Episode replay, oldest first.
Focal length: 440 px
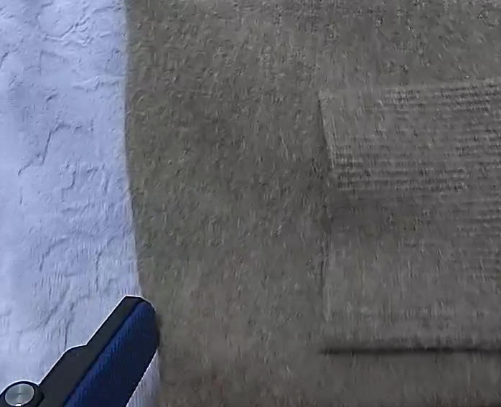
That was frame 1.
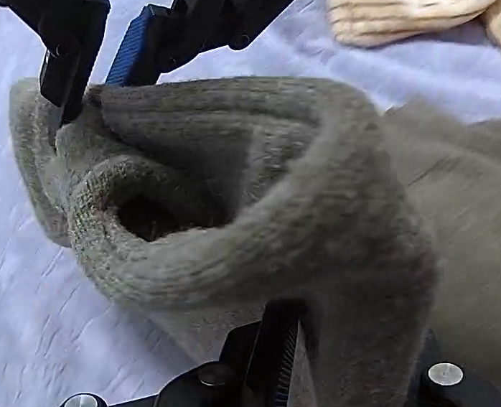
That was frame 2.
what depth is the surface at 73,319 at 31.0 cm
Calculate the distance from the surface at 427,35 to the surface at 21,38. 70.2 cm
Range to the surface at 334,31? 47.6 cm
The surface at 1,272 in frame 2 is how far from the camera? 35.5 cm
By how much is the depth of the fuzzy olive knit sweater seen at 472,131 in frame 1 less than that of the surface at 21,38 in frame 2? 58.8 cm
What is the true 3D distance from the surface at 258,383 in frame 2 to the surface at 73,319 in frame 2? 27.2 cm
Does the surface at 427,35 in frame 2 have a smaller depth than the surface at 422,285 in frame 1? no
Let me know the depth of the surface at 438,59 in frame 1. 13.6 cm
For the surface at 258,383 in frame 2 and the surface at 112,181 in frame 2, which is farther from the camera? the surface at 112,181 in frame 2
